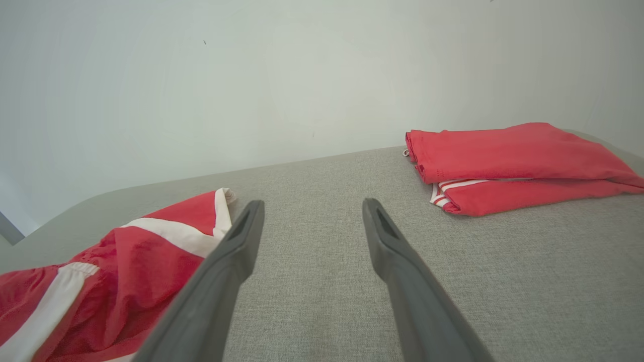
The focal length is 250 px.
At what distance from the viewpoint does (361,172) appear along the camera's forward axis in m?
0.368

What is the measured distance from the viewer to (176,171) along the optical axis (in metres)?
0.692

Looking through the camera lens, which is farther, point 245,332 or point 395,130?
point 395,130

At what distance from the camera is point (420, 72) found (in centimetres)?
52.1

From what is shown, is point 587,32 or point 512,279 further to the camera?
point 587,32

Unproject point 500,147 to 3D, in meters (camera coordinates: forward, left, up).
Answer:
(0.292, -0.213, 0.063)

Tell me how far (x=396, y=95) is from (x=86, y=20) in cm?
71.3

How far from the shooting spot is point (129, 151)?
670 mm

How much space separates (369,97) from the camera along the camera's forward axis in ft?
1.825

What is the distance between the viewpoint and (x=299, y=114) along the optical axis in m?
0.588

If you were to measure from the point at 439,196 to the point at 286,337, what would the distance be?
20.2 centimetres

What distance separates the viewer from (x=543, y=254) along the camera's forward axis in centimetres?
19.4

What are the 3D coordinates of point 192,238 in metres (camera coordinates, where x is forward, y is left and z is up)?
(0.225, 0.117, -0.035)

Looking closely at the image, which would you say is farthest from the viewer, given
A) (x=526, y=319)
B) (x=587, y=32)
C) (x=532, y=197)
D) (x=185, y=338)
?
(x=587, y=32)

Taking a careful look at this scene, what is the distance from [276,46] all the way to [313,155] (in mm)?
251

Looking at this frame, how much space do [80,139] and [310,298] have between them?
841mm

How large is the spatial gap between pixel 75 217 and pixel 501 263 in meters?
0.619

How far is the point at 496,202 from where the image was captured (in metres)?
0.240

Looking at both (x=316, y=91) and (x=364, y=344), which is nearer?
(x=364, y=344)

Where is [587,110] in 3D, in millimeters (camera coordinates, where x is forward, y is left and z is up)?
(518, -588, 198)

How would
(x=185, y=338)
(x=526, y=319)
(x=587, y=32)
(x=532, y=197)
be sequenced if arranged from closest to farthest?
1. (x=185, y=338)
2. (x=526, y=319)
3. (x=532, y=197)
4. (x=587, y=32)

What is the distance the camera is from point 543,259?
0.191 metres

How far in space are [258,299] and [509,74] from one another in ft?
2.094
